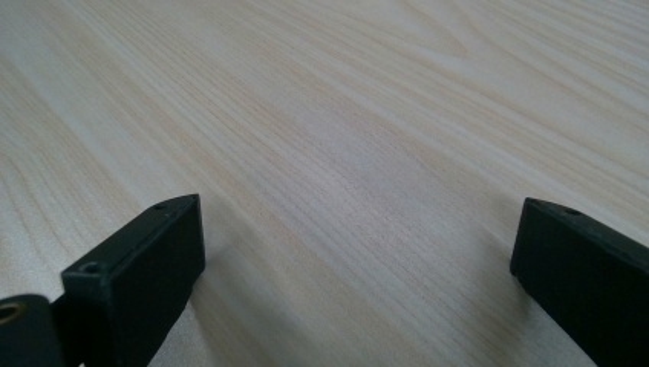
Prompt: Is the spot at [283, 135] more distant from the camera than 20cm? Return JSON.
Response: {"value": false}

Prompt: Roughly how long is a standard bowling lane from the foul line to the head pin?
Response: It is about 18.3 metres, or 60 feet, long.

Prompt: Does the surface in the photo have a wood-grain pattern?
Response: Yes, it has a light wood-grain pattern.

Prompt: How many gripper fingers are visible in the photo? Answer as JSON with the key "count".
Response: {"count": 2}

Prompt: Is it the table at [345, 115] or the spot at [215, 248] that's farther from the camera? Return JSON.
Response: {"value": "table at [345, 115]"}

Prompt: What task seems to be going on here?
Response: No clear task can be seen, as the open gripper is just over a bare surface with nothing to pick up.

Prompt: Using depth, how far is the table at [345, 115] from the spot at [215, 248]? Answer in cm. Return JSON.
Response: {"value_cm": 6.6}

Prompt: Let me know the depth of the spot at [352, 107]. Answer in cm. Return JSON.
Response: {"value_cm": 12.7}

